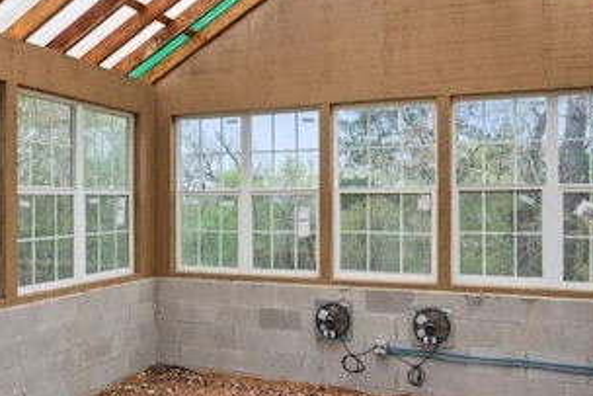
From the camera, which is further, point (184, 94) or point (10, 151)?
point (184, 94)

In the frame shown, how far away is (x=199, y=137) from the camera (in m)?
5.65

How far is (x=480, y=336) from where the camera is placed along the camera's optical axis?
4.62m

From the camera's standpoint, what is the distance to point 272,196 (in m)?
5.38

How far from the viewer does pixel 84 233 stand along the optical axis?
16.3ft

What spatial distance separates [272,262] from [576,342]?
2.48m

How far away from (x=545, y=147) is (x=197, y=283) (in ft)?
10.3

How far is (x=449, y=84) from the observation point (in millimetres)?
4725

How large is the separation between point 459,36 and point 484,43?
7.9 inches

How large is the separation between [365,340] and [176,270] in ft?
6.28

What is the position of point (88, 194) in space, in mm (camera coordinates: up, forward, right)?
(30, 5024, -1745)

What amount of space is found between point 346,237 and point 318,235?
9.1 inches

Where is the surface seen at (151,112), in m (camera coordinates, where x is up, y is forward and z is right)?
(0.80, 5.65, -1.37)

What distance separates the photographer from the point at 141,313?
5481mm

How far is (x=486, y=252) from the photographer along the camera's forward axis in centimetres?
473

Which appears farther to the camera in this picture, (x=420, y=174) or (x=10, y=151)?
(x=420, y=174)

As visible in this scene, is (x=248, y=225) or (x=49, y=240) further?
(x=248, y=225)

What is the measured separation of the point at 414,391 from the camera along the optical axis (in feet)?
15.7

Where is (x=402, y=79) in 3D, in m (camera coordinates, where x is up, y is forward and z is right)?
(0.94, 4.86, 0.84)

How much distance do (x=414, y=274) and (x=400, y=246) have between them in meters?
0.24

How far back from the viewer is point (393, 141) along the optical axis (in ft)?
16.4
